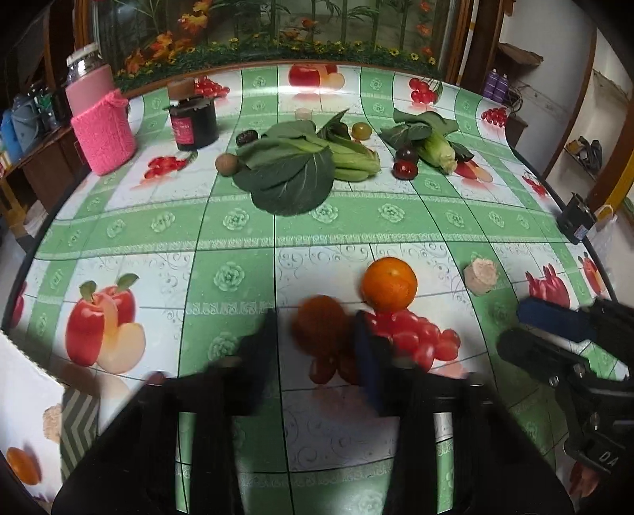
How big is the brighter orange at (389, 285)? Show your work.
True size ≈ 3.2 cm
Edge pixels: (370, 306), (408, 265)
Apparent size = √((408 - 370)² + (306 - 265)²) = 56 px
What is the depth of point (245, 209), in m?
0.189
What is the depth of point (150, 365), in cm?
11.1
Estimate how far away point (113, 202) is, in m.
0.194
